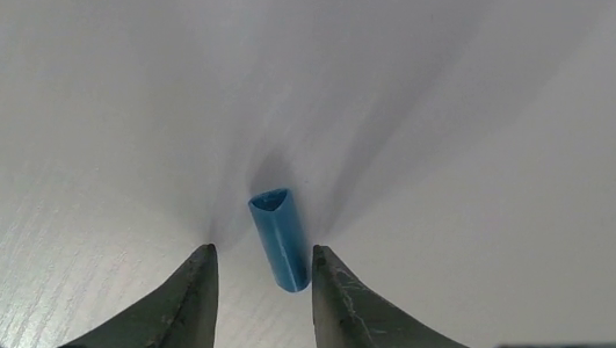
Question: Straight-line distance, pixel (479, 301) to pixel (588, 270) (m)? Round it. Number only.
Answer: 0.04

Question: Checking: how far is pixel (49, 198) from my camera right now (m)? Round it. Number only.
Answer: 0.13

Question: Check whether the distance from the camera to pixel (197, 124) is below 0.2 metres.
Answer: yes

Question: Check whether the distance from the camera to pixel (453, 215) exceeds 0.08 metres.
Answer: yes

Question: I'd like to know which is nearer the camera: pixel (218, 208) or pixel (298, 331).
Answer: pixel (218, 208)

Question: In the actual world, pixel (49, 198) is how far from pixel (298, 331) (m)? Round it. Number only.
Answer: 0.09

Question: What's the camera's distance to pixel (588, 270) (m)? Round it. Number only.
Answer: 0.18

